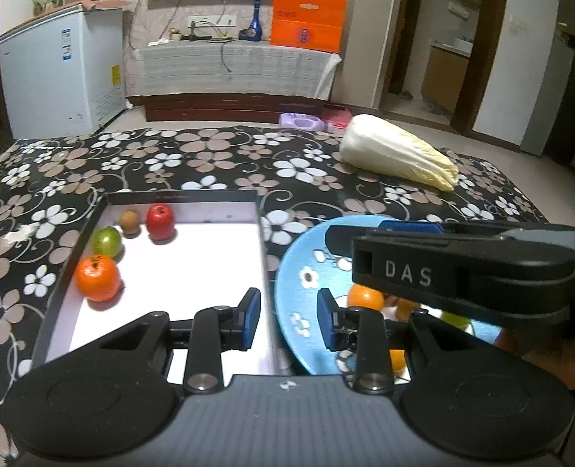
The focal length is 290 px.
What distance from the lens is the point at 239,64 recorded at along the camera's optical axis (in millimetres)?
1472

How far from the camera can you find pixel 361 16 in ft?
5.184

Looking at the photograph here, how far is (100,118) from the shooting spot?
4.958 ft

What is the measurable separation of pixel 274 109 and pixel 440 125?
1.735 metres

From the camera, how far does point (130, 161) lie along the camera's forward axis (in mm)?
408

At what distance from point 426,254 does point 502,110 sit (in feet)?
10.128

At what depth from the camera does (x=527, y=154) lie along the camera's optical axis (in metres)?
2.450

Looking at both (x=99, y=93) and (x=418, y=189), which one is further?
(x=99, y=93)

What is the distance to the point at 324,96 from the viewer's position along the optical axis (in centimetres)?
163.1

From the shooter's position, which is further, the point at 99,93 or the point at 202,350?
the point at 99,93

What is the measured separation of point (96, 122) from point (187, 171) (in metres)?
1.633

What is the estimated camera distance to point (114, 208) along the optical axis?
28.0 cm

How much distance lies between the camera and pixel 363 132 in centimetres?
39.8

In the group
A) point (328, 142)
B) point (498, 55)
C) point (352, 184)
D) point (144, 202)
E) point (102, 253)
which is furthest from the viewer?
point (498, 55)

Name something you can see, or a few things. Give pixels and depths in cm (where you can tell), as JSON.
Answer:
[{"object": "white floor", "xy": [200, 263], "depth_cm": 26.9}, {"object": "brown fruit", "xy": [129, 219], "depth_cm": 27.5}, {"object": "napa cabbage", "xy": [399, 156], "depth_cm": 40.5}, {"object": "green fruit", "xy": [455, 320]}, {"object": "blue flowered plate", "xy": [302, 271], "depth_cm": 25.6}, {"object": "red apple", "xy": [160, 219], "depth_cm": 26.7}]

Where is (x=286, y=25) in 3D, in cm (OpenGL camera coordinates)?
(-1.0, 118.2, -134.7)

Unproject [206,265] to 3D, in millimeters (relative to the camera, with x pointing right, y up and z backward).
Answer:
(-77, -30, -269)

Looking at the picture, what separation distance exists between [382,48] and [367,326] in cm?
226.8
